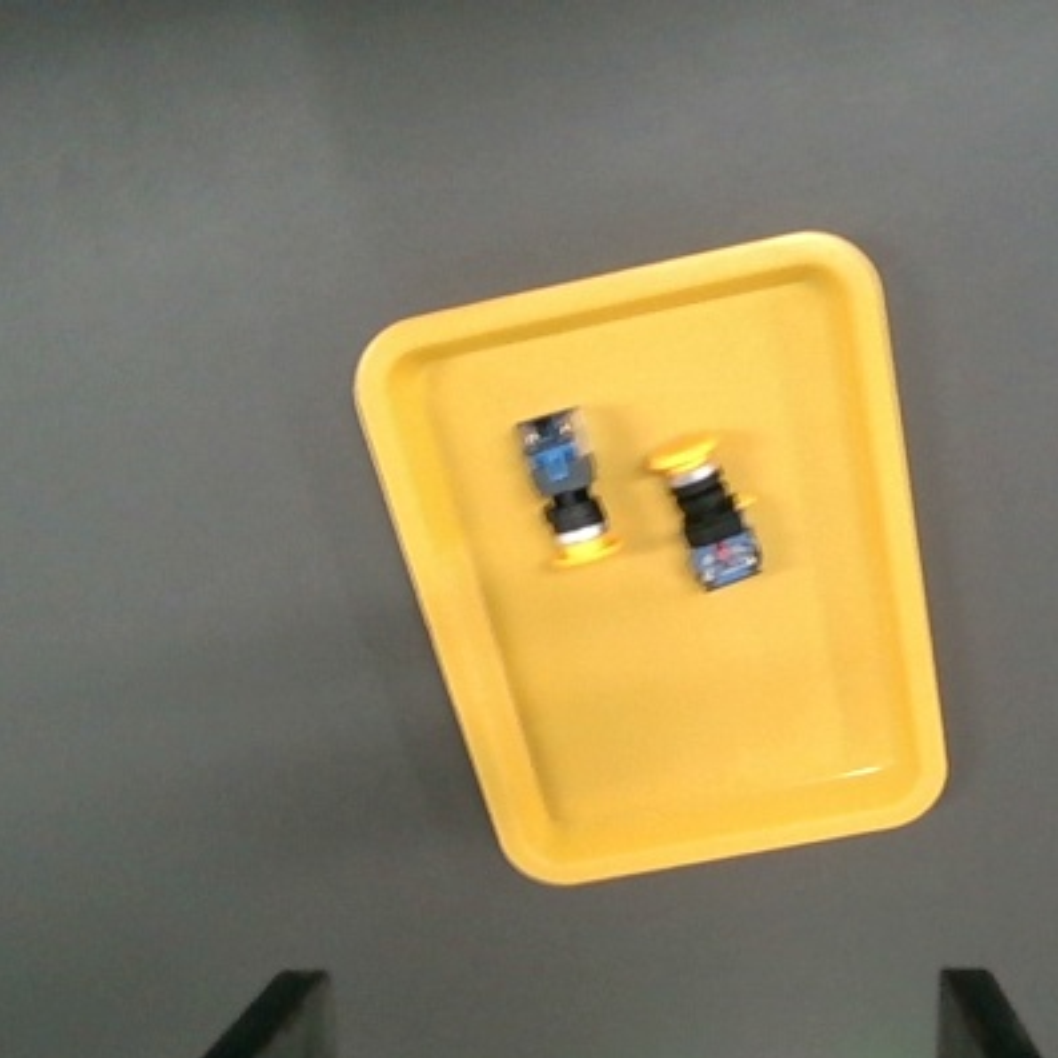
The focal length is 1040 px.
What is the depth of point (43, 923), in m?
0.674
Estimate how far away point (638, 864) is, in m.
0.624
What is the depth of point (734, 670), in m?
0.601
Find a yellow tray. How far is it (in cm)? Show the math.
Pixel: (656, 720)
Edges: (604, 278), (730, 853)
Span in pixels = sqrt((730 - 604)^2 + (853 - 278)^2) = 589 px
Actual span: about 33.2 cm
Depth = focal length * actual span / span in pixels = 1040 * 33.2 / 589 = 58.6 cm
